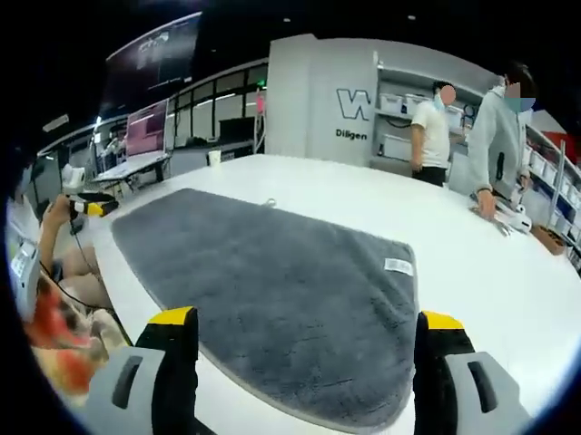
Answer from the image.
Roughly how much farther back than the point at <383, 262> is the point at <311, 68>? Answer in a sentence.
Answer:
Compared with the point at <383, 262>, the point at <311, 68> is farther from the lens by 71.4 inches.
Could you estimate how far the point at <248, 294> is from the camera? Answer in a sentence.
Answer:
The point at <248, 294> has a depth from the camera of 9.2 inches.
Roughly how far is the point at <311, 68> from the point at <248, 294> in the actual scene? Answer in a sentence.
Answer:
The direct distance between the point at <311, 68> and the point at <248, 294> works out to 120.4 inches.
